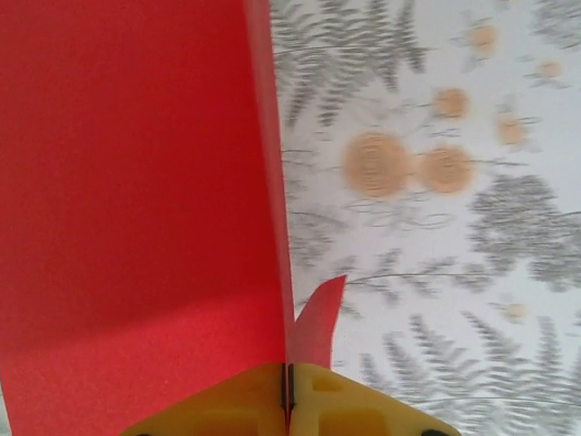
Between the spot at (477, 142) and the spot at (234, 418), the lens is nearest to the spot at (234, 418).
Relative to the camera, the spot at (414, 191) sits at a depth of 26 centimeters.
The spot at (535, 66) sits 25 centimeters from the camera.
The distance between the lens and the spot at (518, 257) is 25 centimeters.
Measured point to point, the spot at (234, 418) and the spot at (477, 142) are 23 centimeters apart.
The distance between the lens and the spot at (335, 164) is 26 centimeters.
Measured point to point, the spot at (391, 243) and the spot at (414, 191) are 3 centimeters apart.
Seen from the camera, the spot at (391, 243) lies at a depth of 26 centimeters.
